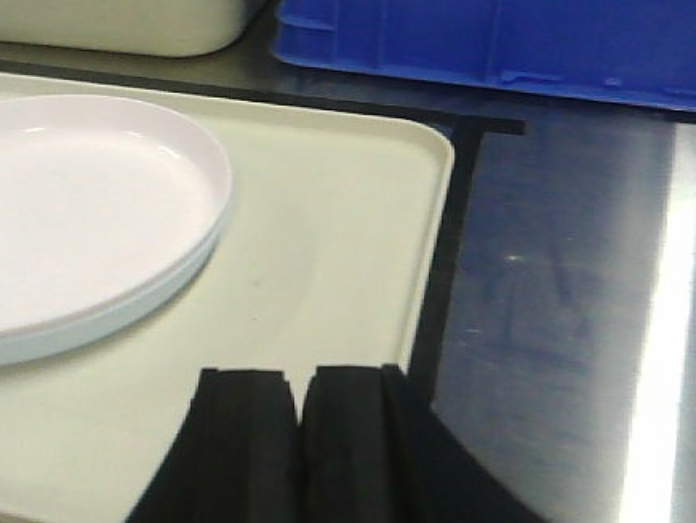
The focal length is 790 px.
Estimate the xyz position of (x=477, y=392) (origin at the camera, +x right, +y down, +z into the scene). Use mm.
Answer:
(46, 47, 289)

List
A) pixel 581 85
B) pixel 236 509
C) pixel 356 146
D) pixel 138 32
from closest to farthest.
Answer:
1. pixel 236 509
2. pixel 356 146
3. pixel 581 85
4. pixel 138 32

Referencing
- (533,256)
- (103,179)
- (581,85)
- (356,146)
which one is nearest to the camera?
(533,256)

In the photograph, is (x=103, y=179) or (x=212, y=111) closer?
(x=103, y=179)

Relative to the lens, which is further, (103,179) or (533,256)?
(103,179)

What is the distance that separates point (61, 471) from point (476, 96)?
12.43 inches

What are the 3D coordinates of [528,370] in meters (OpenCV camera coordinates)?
(0.066, 0.040, 0.299)

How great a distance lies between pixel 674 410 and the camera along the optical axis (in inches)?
11.25

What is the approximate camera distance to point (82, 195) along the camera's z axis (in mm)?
367

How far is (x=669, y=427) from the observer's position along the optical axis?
0.919 feet

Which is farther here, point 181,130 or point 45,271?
point 181,130

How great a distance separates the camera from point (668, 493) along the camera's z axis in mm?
260

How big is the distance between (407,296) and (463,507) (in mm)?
242

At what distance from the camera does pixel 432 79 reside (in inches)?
18.44

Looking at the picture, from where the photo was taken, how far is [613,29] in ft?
1.431

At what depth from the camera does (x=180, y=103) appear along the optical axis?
439mm

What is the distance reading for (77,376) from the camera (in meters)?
0.285

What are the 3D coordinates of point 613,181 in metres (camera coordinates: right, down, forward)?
(0.129, -0.039, 0.397)

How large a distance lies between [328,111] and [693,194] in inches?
7.24

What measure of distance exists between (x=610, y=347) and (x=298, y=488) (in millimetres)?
242

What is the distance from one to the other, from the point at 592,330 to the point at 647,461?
6.0cm

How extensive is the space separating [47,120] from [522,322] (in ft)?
0.856

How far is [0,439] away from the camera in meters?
0.263
